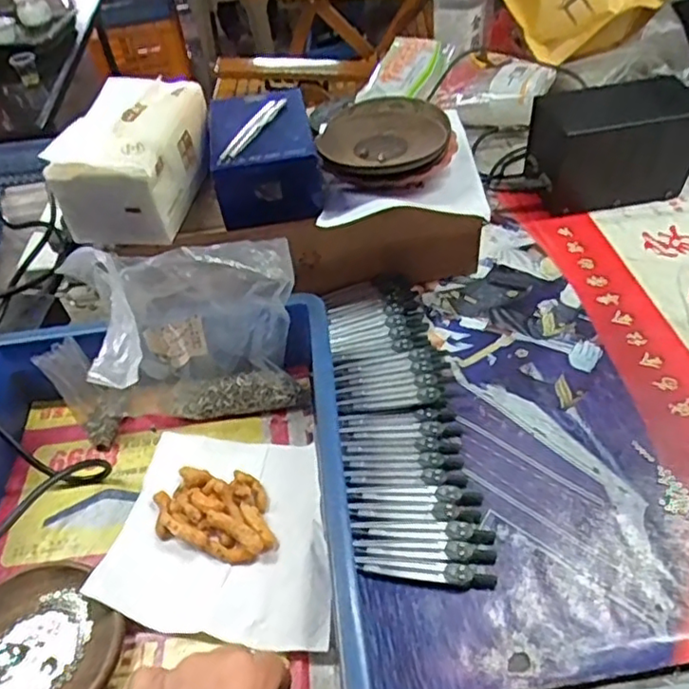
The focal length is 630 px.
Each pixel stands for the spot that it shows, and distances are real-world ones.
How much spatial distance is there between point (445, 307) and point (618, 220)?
0.747 ft

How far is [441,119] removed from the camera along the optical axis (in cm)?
58.8

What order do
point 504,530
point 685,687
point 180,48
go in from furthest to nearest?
point 180,48
point 504,530
point 685,687

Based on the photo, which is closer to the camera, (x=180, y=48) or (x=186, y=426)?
(x=186, y=426)

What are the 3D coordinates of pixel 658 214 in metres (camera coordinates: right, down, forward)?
(0.342, -0.141, 0.693)

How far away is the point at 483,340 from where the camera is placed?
580 mm

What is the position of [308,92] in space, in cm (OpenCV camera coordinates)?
(-7.4, -52.6, 132.5)

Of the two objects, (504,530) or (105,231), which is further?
(105,231)

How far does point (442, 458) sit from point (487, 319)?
0.544 ft

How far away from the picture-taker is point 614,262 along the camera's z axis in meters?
0.634

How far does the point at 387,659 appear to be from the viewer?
39.6cm

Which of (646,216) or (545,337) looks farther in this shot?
(646,216)

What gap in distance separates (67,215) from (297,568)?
1.149 feet

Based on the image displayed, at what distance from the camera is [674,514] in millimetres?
444

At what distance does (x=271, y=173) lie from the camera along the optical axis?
523mm

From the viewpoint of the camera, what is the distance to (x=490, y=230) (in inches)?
27.15

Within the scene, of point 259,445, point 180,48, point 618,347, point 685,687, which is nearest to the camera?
point 685,687

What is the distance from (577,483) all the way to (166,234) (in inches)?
15.24

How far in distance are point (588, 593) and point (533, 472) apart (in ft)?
0.316

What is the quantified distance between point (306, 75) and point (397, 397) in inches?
38.29

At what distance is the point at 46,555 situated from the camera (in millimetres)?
457

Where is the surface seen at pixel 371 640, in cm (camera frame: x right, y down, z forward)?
(1.7, 18.8, 40.4)

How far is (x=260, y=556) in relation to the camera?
447 millimetres
